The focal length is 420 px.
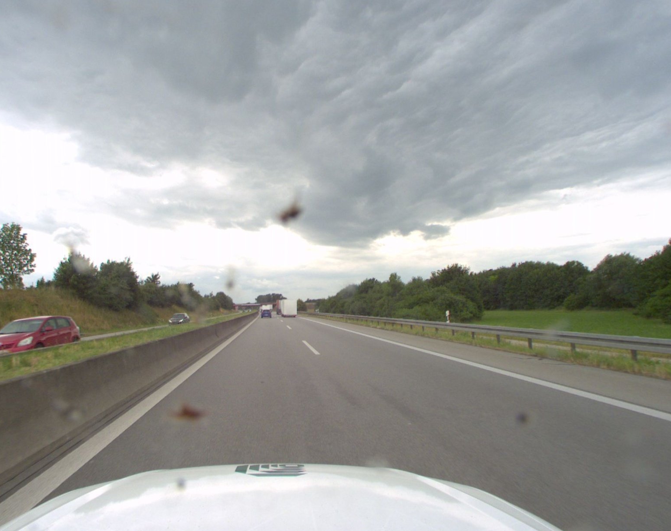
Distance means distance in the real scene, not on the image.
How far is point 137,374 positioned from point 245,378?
7.53 feet

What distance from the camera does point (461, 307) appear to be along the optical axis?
84.1 m

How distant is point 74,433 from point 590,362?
1167 cm

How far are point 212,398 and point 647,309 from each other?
83.8 m

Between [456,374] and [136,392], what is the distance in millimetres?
6605

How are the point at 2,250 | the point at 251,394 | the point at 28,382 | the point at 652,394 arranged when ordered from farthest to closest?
the point at 2,250, the point at 652,394, the point at 251,394, the point at 28,382

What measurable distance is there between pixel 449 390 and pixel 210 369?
223 inches

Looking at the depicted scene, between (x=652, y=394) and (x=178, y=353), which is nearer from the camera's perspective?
(x=652, y=394)

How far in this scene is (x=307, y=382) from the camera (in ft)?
27.3

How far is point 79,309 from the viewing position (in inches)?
1772

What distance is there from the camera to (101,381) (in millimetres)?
5793

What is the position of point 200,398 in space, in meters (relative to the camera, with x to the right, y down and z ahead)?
(-2.29, 2.21, 6.67)

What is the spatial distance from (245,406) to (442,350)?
10.1 meters

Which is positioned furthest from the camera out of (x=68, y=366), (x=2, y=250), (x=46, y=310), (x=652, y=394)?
(x=2, y=250)

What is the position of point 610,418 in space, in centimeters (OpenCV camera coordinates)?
(347, 199, 602)

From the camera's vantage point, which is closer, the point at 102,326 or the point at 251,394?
the point at 251,394

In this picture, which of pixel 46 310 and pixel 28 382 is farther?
pixel 46 310

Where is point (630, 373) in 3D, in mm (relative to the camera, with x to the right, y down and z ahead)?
(6052, 2307, 9960)

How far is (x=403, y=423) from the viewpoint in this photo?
553cm

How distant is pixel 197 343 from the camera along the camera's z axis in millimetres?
14011

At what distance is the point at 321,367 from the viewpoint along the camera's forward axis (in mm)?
10541

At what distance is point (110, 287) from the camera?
5567cm

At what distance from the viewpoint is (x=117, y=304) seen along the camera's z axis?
184ft
